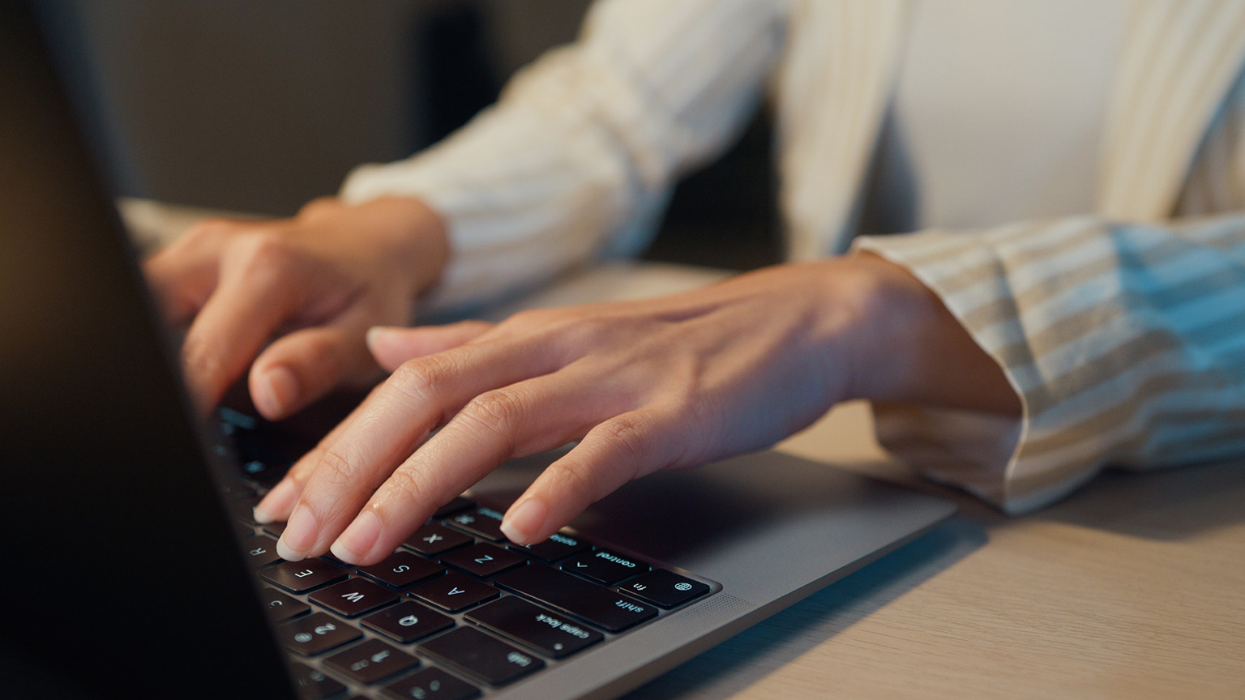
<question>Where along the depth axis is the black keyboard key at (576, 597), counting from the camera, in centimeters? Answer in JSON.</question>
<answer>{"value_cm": 27.0}</answer>
